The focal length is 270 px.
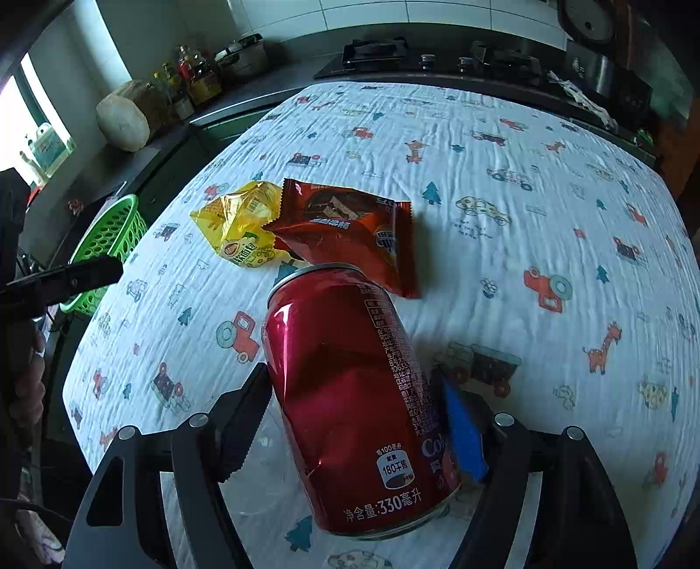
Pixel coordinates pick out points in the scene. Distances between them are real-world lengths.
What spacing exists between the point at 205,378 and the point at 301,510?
12.1 centimetres

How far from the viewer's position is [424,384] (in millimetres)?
94

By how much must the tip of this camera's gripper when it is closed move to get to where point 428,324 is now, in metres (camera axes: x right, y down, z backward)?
(0.051, -0.019, -0.042)

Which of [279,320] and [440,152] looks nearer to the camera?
[279,320]

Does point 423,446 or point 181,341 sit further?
point 181,341

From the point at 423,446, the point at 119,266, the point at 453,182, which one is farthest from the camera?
the point at 453,182

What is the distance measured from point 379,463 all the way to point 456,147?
1.040 ft

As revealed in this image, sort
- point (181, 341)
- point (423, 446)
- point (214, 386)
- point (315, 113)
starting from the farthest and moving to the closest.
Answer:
point (315, 113) > point (181, 341) > point (214, 386) > point (423, 446)

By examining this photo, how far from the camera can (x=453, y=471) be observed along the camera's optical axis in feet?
0.251

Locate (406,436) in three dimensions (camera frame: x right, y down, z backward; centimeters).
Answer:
(1.8, 4.4, -7.7)

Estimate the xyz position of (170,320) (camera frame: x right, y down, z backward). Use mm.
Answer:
(-172, 21, -219)

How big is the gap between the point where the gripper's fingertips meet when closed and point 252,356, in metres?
0.091

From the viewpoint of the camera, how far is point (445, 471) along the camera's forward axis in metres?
0.074

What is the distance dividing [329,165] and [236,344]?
0.214 metres

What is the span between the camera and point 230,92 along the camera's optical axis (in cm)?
71.9

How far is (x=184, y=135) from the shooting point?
0.642 m

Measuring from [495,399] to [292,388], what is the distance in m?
0.125

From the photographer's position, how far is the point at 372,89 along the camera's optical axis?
1.309 ft

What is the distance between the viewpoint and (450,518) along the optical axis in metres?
0.110

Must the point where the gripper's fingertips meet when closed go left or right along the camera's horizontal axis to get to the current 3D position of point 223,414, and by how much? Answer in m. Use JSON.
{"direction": "left", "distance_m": 0.041}

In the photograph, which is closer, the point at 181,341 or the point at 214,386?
the point at 214,386

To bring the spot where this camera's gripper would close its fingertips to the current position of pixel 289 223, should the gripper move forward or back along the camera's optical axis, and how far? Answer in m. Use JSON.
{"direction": "forward", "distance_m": 0.033}

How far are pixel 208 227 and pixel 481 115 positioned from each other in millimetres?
395

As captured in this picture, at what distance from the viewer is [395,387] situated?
86 millimetres

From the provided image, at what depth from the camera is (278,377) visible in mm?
93

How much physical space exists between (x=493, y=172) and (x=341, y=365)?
25.9 centimetres

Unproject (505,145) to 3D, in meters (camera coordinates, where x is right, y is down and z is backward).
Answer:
(0.193, -0.187, -0.252)
